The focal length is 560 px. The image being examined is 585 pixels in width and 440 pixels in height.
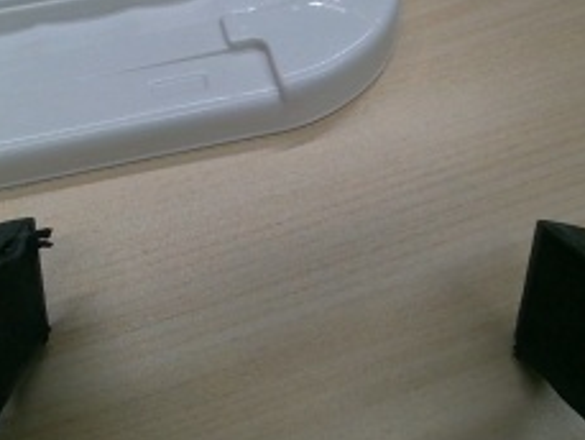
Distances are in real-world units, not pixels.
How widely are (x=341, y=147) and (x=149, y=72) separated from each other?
44 mm

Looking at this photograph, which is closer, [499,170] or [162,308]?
[162,308]

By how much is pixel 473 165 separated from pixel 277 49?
4.9 centimetres

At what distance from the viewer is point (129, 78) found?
0.115 meters

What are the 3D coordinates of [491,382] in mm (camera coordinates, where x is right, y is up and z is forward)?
(35, -29, 103)

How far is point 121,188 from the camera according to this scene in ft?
0.374

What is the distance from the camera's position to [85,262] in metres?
0.106

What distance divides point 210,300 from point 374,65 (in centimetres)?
6.4

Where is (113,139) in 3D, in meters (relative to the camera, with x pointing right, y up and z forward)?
(-0.037, 0.017, 0.111)

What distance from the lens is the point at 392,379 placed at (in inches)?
4.00

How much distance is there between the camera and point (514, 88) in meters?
0.135

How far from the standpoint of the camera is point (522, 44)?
0.463 ft

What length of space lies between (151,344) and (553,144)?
0.096 metres

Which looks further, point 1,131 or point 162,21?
point 162,21

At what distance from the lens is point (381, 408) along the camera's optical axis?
0.099 metres

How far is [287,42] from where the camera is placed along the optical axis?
0.120 m

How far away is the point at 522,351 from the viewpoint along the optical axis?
10.3cm

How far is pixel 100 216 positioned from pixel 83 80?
1.17 inches

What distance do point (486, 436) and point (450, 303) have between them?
0.94 inches

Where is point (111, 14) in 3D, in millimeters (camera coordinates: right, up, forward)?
(-43, 49, 127)
